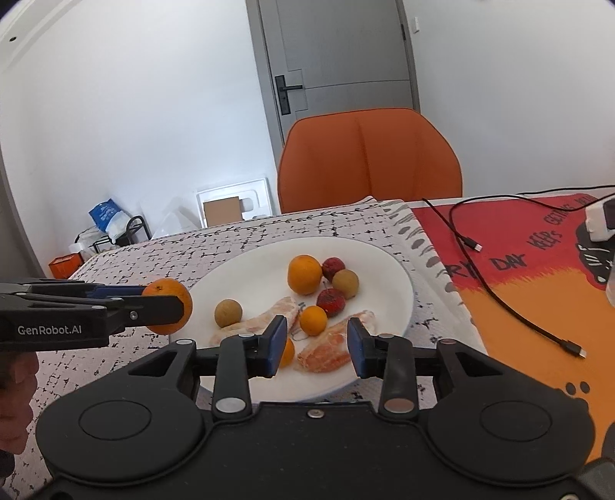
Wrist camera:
Q: Seen from the camera, which is farther off, the spot at pixel (149,274) or the spot at pixel (120,129)?
1) the spot at pixel (120,129) 2) the spot at pixel (149,274)
A: 1
Q: Seen from the camera, which is farther off, the spot at pixel (138,375) or the spot at pixel (307,224)?
1) the spot at pixel (307,224) 2) the spot at pixel (138,375)
A: 1
Q: Seen from the camera, which is farther off, the spot at pixel (263,199) or the spot at pixel (345,378)?
1) the spot at pixel (345,378) 2) the spot at pixel (263,199)
A: 2
Q: What's the camera depth reading for the spot at pixel (243,196)?
1) 2.672 meters 2) 1.702 meters
A: 2
